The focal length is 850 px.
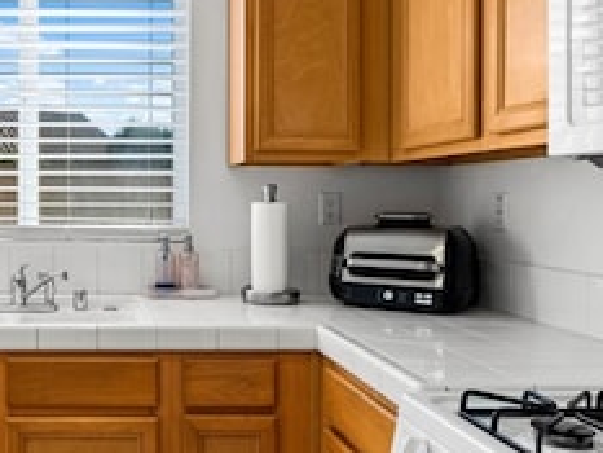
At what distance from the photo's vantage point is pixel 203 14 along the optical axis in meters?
2.98

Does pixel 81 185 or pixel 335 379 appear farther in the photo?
pixel 81 185

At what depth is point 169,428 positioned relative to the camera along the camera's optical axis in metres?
2.26

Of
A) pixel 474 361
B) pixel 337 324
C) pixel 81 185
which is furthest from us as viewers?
pixel 81 185

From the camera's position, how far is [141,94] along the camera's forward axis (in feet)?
9.84

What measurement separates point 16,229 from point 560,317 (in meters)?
1.72

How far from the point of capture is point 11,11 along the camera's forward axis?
9.40 feet

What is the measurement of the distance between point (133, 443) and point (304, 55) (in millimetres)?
1260

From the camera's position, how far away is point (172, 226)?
3.02 m

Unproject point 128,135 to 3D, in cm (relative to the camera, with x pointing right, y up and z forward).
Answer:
(-62, 32, 299)

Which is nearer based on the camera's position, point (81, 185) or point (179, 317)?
point (179, 317)

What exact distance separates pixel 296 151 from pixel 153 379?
2.79 feet

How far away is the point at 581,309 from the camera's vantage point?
2327mm

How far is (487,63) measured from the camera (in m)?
2.10

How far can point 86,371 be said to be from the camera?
7.26 feet

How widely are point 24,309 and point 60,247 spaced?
0.30 meters

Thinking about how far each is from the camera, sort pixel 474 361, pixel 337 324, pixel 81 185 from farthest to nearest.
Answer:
pixel 81 185
pixel 337 324
pixel 474 361

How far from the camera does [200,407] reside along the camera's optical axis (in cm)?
229

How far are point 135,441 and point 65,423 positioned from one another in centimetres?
19

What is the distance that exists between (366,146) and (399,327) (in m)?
0.63

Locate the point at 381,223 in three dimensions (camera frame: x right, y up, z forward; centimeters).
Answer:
(22, 1, 274)

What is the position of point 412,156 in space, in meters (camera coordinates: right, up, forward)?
(0.30, 0.20, 2.60)
